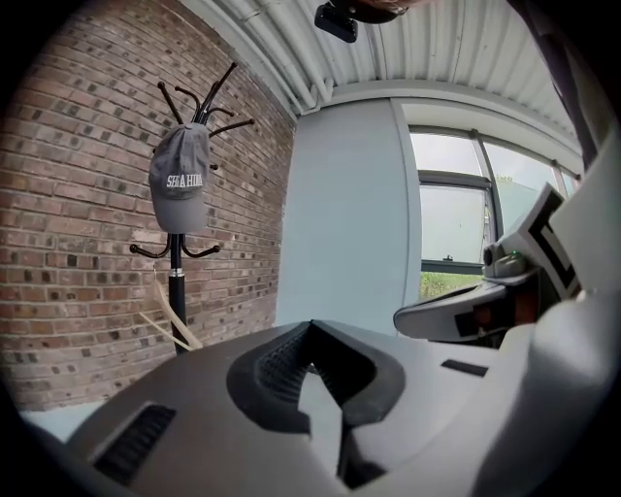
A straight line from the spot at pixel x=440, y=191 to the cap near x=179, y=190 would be 1953 millimetres long.
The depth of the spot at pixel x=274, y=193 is 1199 millimetres.
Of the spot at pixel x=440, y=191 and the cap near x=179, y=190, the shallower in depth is the cap near x=179, y=190.
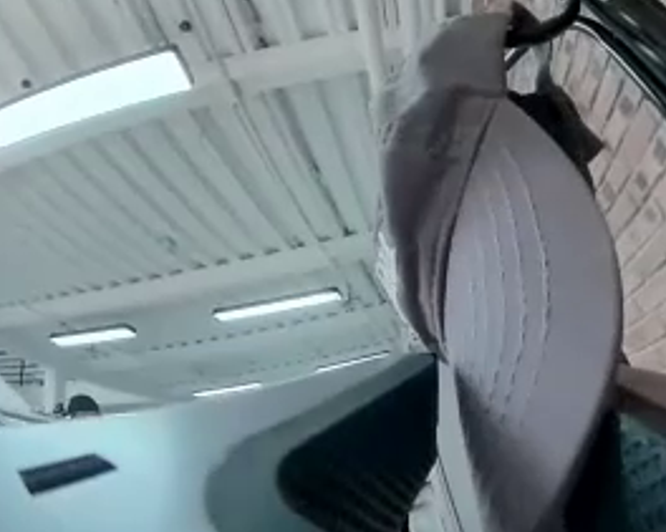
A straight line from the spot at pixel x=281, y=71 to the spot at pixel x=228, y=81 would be 250 millimetres long.
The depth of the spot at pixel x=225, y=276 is 3737 millimetres.
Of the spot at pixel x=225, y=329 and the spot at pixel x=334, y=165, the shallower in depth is the spot at pixel x=334, y=165.
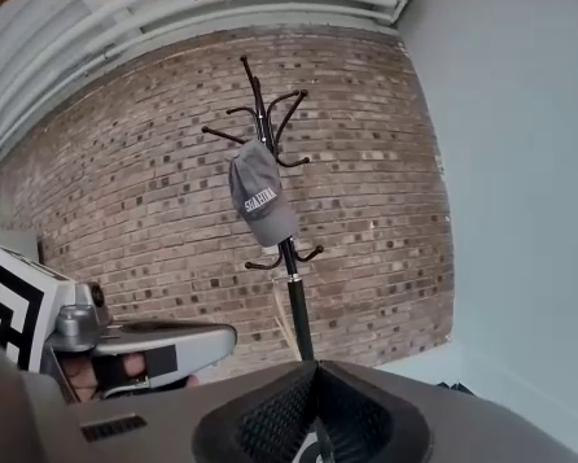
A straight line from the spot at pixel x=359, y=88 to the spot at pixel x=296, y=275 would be 1104 millimetres long.
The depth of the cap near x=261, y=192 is 482 millimetres.
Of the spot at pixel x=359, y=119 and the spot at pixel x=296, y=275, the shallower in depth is the spot at pixel x=296, y=275.
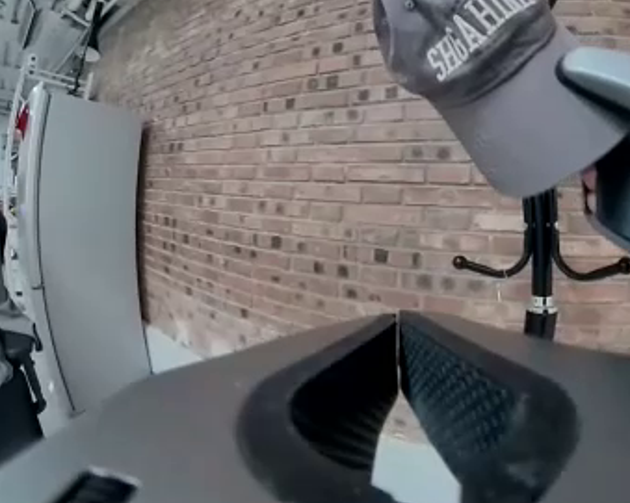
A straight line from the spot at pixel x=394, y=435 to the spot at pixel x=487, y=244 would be 717 millimetres long.
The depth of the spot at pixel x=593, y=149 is 102 millimetres.
